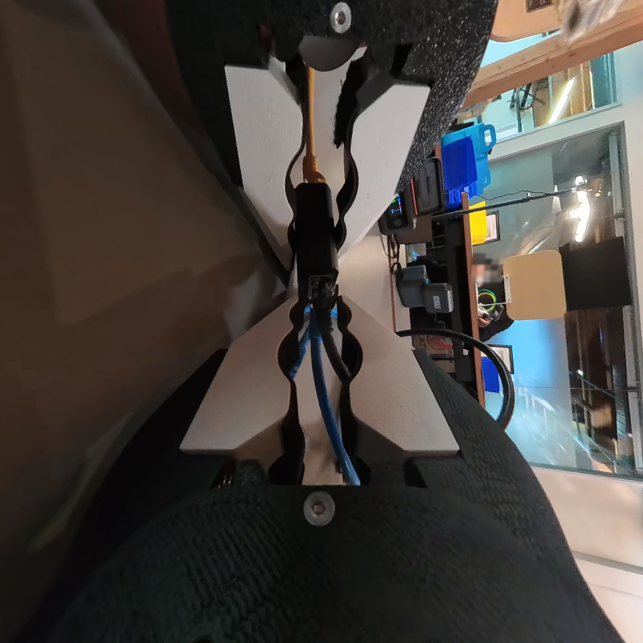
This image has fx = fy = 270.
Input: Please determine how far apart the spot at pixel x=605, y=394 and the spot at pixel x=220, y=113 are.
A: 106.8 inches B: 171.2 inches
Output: B
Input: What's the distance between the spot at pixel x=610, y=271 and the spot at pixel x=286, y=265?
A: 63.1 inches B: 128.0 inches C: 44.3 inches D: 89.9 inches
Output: A
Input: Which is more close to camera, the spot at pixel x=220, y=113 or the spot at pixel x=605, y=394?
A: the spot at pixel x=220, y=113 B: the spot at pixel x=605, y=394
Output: A
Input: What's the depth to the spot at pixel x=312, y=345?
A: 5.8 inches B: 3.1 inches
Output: A
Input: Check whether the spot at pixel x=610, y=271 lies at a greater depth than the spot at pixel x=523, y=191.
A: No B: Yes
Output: A
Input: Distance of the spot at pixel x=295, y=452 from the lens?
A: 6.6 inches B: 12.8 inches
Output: A
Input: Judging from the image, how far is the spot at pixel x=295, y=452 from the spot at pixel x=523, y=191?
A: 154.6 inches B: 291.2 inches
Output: A
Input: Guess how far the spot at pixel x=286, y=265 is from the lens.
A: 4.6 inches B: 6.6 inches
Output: B
